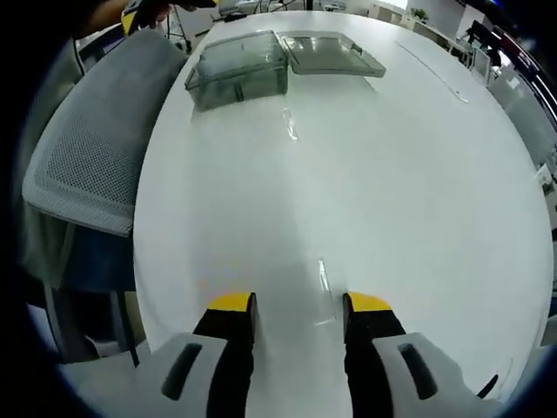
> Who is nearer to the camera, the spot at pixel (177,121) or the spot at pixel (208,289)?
Pretty sure it's the spot at pixel (208,289).
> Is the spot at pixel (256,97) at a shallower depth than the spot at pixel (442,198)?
No.
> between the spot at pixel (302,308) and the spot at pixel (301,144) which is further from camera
The spot at pixel (301,144) is more distant.
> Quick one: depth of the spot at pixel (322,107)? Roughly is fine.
Close to 177 mm.
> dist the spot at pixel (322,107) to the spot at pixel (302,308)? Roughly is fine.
About 195 mm apart.
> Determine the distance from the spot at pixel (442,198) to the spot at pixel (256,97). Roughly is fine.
Just about 234 mm.
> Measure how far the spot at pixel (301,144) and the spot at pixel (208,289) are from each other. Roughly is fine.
Best guess: 146 mm.
